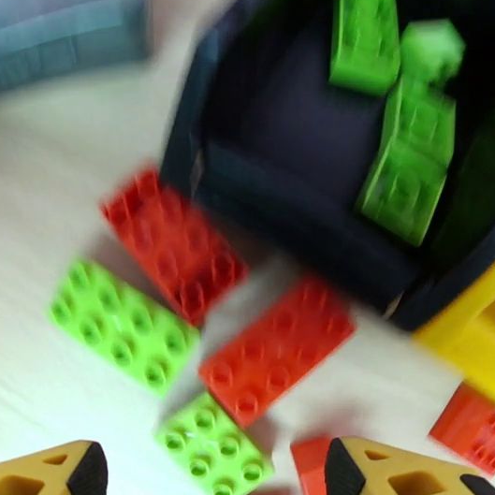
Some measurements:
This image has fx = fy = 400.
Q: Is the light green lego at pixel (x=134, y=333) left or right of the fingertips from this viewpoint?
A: left
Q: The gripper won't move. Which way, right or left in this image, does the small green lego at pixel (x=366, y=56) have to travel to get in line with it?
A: left
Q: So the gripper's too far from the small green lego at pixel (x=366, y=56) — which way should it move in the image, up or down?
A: up
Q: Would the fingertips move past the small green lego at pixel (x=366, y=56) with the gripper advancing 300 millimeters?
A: yes
